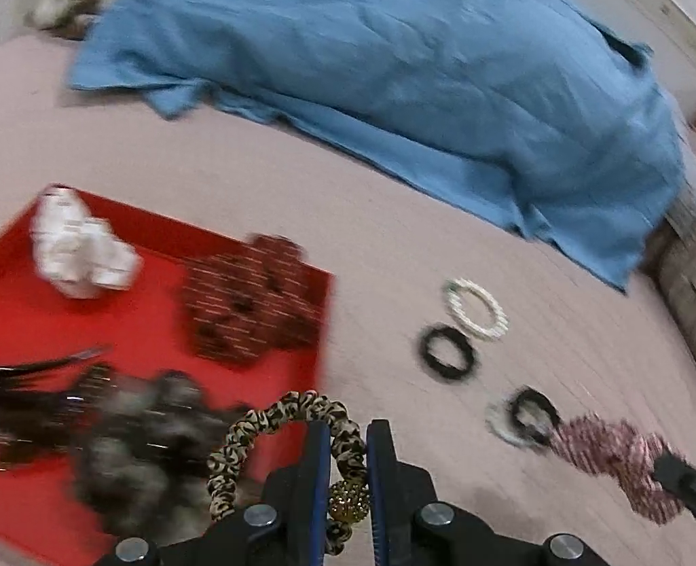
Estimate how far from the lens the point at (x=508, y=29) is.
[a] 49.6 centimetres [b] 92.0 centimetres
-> a
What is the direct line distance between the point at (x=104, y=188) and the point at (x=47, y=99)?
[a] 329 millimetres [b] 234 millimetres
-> b
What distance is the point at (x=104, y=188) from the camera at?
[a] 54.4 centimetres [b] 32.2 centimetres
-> b
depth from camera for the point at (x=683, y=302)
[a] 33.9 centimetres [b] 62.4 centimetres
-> b
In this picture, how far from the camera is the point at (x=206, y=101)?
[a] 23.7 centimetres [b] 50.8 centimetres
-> b
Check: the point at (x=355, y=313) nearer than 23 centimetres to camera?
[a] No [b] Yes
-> a
